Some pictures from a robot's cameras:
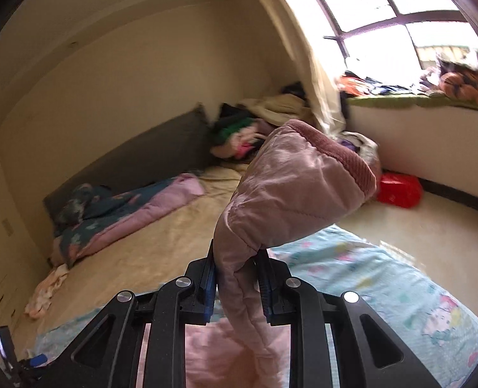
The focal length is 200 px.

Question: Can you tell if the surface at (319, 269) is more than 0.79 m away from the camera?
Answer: no

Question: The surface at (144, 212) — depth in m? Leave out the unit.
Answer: 1.137

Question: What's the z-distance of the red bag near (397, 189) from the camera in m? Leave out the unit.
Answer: 1.014

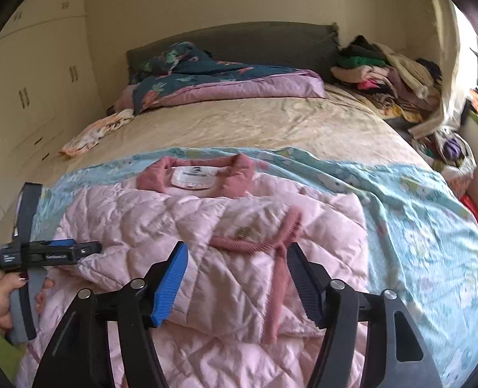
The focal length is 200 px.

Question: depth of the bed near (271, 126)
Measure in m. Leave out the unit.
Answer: 0.641

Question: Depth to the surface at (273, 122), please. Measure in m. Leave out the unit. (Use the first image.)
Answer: 1.462

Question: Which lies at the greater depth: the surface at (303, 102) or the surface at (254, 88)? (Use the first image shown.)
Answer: surface at (254, 88)

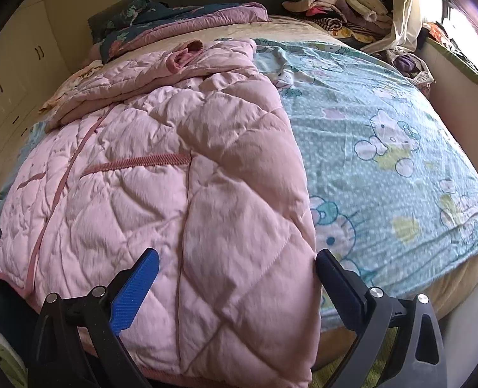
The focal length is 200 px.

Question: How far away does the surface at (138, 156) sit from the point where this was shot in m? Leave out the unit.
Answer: 0.165

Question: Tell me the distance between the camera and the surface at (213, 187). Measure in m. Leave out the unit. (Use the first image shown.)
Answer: 1.246

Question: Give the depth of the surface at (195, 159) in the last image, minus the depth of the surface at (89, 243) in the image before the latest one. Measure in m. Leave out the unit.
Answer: -0.046

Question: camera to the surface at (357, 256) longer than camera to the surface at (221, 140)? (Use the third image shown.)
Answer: no

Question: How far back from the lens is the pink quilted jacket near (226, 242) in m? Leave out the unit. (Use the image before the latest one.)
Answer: 0.200

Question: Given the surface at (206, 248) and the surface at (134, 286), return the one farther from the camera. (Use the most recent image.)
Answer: surface at (206, 248)

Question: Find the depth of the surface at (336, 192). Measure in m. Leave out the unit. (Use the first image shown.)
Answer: 0.087

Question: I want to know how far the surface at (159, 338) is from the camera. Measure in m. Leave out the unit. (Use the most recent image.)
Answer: 0.084

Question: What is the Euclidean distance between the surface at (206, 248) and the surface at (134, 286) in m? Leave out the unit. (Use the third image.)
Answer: 0.047

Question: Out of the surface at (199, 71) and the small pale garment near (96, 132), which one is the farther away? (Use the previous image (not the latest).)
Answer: surface at (199, 71)

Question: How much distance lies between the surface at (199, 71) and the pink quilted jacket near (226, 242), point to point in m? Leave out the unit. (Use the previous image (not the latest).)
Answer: 1.304

